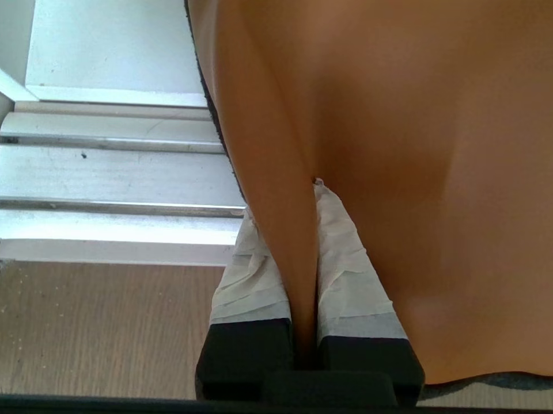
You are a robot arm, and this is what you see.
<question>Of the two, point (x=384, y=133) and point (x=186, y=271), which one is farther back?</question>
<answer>Point (x=186, y=271)</answer>
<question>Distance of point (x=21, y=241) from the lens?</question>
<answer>206 millimeters</answer>
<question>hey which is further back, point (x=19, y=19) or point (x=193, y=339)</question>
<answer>Point (x=193, y=339)</answer>
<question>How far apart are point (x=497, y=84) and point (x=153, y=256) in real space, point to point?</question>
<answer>195 millimeters</answer>
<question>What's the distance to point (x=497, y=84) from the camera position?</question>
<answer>157 millimeters</answer>
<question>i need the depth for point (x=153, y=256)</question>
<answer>226 millimeters</answer>
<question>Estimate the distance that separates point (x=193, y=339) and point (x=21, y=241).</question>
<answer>116 millimeters</answer>
